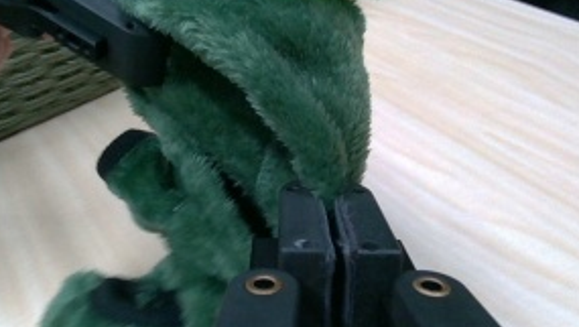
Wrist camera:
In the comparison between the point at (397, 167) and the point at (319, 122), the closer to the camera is the point at (319, 122).
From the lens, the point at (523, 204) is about 25.7 centimetres away.
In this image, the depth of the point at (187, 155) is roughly 14.4 centimetres.
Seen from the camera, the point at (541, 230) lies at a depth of 24.3 centimetres.
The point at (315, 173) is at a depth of 10.0 centimetres.
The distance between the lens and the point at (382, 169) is 28.2 centimetres.
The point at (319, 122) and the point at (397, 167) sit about 19.3 centimetres from each other.
